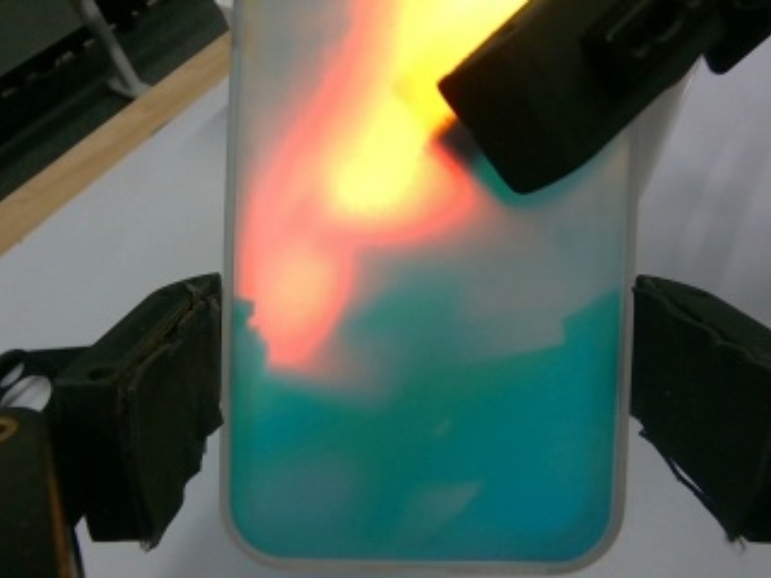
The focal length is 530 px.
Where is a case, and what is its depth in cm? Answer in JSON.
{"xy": [420, 434], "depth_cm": 8.2}
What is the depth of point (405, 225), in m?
0.08
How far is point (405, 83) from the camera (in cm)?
8.5
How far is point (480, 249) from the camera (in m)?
0.08
